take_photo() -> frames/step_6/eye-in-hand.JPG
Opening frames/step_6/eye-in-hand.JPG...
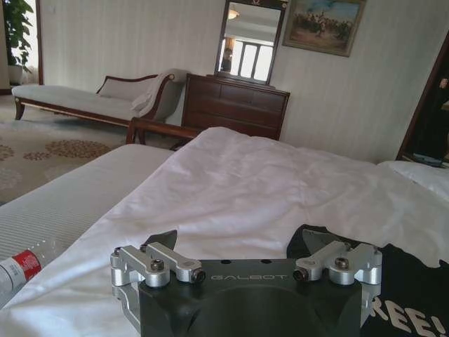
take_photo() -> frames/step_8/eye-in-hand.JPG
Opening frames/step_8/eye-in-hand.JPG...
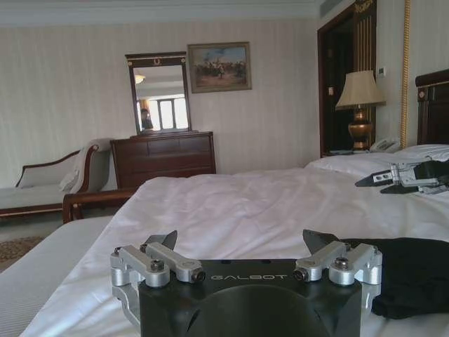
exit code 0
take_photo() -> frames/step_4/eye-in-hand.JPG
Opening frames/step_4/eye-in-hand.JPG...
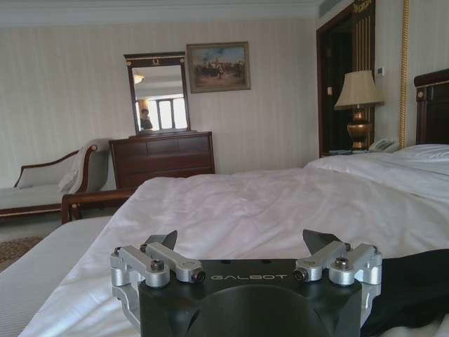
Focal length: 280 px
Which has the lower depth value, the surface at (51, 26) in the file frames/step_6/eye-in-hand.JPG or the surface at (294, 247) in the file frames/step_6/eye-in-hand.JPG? The surface at (294, 247) in the file frames/step_6/eye-in-hand.JPG.
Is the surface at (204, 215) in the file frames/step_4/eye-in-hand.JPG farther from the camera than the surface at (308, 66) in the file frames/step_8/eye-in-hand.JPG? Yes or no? No.
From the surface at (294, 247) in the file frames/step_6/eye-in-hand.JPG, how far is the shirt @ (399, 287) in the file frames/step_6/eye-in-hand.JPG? 0.7 feet.
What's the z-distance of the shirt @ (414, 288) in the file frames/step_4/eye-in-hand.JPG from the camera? 1.6 feet.
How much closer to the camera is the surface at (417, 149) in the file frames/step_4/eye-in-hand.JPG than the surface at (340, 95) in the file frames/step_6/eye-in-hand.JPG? 5.1 feet.
